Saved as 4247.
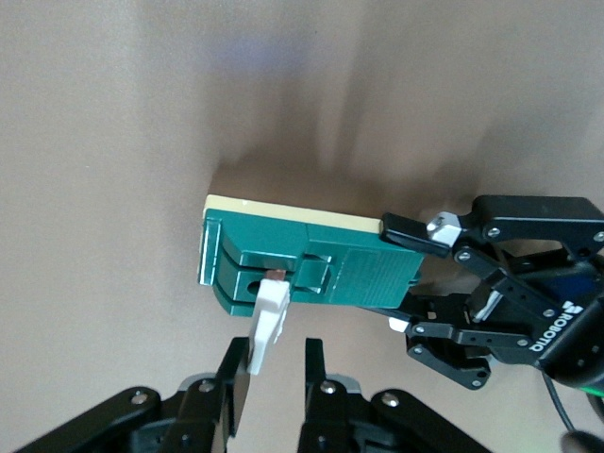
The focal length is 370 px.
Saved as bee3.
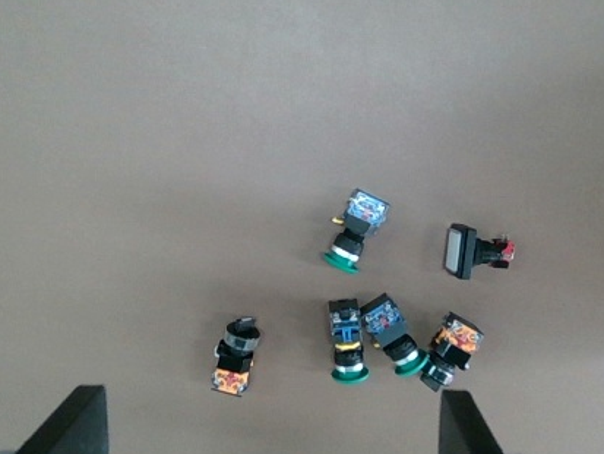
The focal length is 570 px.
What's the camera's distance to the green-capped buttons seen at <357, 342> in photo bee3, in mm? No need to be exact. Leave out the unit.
563
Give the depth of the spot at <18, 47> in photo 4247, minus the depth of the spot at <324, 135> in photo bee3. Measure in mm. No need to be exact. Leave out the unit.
-405
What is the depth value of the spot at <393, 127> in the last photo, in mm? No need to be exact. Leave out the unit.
556
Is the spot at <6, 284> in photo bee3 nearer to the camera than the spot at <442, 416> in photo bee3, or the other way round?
spot at <442, 416> in photo bee3
